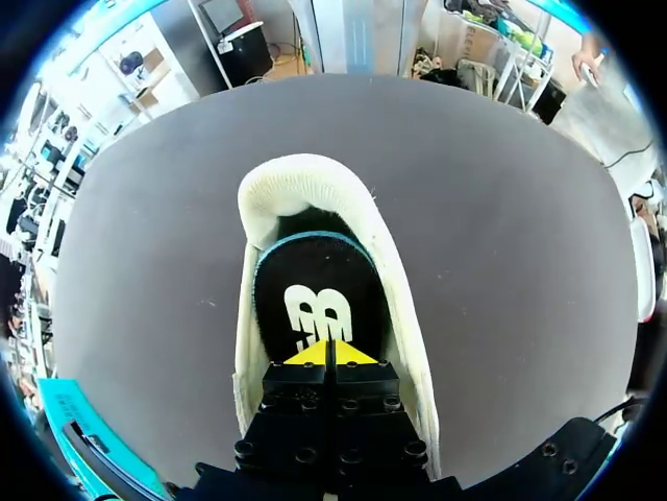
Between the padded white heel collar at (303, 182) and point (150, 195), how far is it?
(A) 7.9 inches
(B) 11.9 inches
B
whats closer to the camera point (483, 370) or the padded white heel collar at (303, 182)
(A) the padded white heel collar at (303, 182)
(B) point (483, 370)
A
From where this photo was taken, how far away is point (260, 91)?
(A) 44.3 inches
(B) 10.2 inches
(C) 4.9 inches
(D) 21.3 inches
B
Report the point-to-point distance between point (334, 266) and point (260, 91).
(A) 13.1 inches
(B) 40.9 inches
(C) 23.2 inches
A
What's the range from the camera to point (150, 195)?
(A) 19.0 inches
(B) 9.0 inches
B
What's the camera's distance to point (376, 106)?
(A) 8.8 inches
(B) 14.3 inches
A
